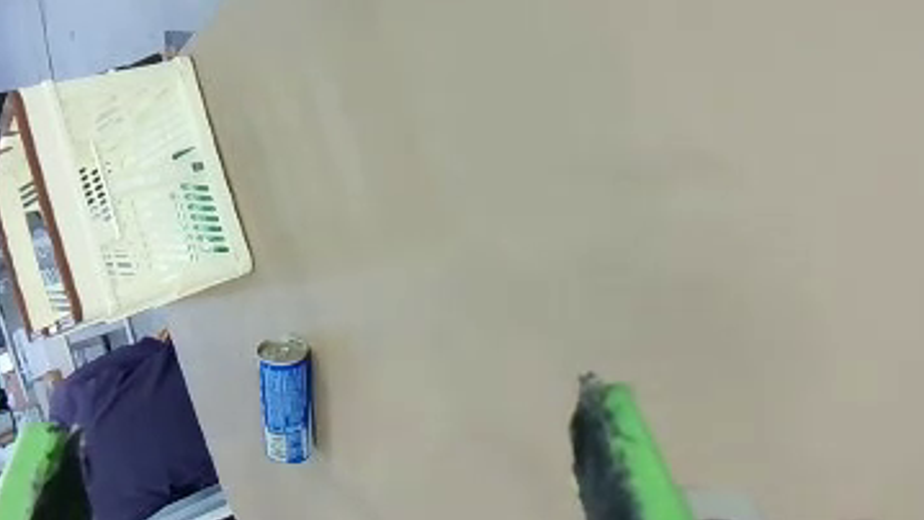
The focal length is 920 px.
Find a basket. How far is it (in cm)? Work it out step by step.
Pixel: (117, 212)
Opposite edges: (75, 82), (144, 308)
Size in pixels = sqrt((144 - 75)**2 + (308 - 82)**2) = 236 px
Physical size ~ 25.4 cm
Depth = focal length * physical size / size in pixels = 920 * 25.4 / 236 = 99.0 cm
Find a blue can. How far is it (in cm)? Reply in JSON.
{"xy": [286, 361], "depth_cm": 90.7}
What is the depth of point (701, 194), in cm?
46.8
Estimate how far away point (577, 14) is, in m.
0.52
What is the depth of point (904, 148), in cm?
35.9
